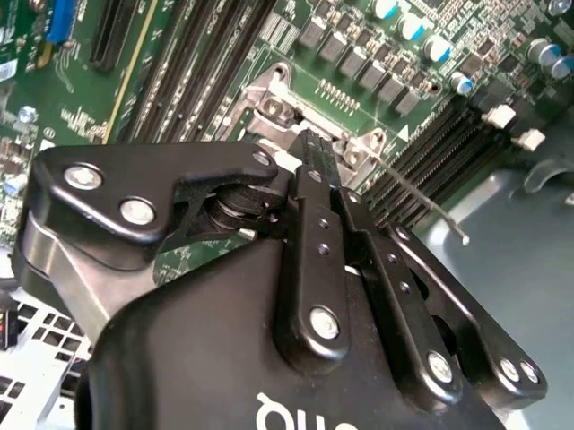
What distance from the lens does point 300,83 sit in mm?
162

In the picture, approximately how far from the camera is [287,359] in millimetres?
66

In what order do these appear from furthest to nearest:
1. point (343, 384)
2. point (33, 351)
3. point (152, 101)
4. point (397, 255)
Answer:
point (33, 351) > point (152, 101) > point (397, 255) > point (343, 384)

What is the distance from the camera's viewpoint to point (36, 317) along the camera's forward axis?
0.895 feet

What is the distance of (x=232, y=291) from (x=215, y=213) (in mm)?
46

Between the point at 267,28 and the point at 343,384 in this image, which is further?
the point at 267,28

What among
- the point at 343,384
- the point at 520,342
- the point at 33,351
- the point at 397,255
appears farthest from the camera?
the point at 33,351

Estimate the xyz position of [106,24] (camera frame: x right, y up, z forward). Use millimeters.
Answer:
(-71, 76, 140)

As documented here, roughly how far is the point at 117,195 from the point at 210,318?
0.032m

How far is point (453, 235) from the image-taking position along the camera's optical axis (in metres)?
0.201

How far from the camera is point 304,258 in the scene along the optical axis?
0.267 feet

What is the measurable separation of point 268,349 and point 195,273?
0.021 metres

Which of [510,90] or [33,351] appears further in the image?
[33,351]

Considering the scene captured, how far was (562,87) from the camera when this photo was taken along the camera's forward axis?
0.525 feet

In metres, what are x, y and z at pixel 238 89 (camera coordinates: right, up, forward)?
(-0.022, 0.058, 0.164)

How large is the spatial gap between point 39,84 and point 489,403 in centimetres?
21.4

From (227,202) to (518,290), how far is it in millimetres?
132

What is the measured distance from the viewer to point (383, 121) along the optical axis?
17.2 cm

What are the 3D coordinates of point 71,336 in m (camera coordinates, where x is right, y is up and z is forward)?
(-0.169, -0.097, 0.277)

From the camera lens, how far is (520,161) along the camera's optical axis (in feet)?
0.582

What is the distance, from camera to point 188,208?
9.9cm

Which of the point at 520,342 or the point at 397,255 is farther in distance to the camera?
the point at 520,342
